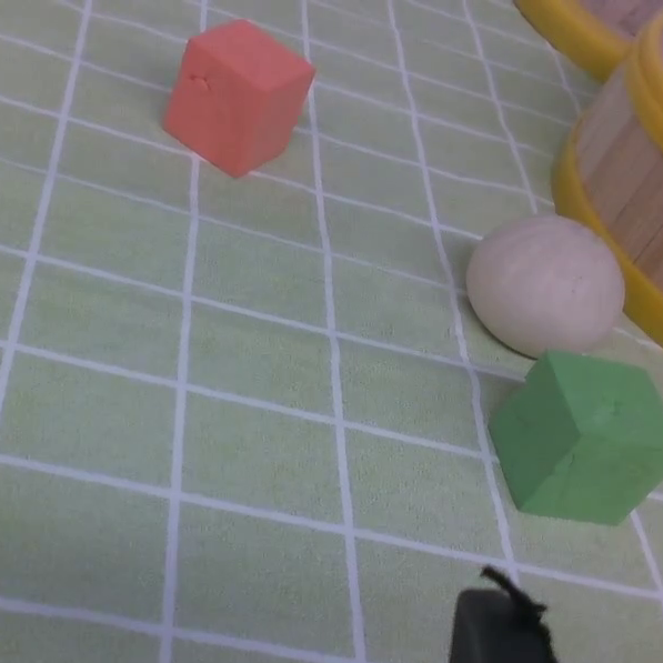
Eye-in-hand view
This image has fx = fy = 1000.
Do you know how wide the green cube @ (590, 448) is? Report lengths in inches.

2.1 in

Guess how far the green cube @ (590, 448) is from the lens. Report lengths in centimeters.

27.6 cm

